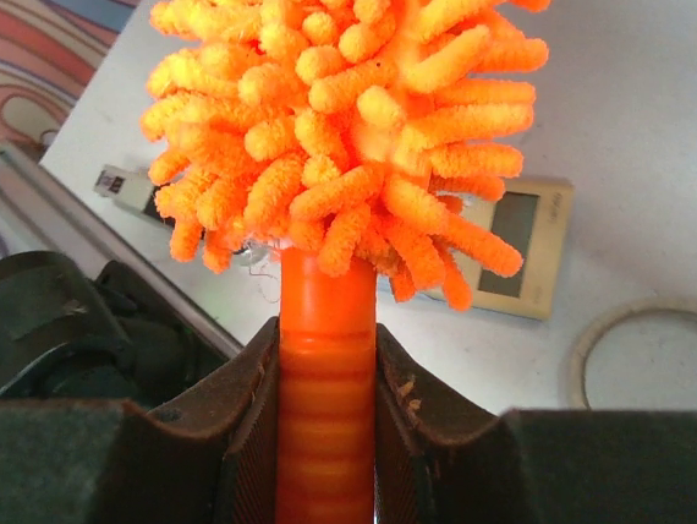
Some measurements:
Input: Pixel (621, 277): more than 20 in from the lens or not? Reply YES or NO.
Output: NO.
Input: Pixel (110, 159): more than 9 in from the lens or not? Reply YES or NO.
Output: YES.
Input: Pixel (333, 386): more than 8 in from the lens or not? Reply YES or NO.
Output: NO.
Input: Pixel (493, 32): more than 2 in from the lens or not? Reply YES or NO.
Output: YES.
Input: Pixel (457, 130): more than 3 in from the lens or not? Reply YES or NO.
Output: YES.
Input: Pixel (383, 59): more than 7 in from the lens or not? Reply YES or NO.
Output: NO.
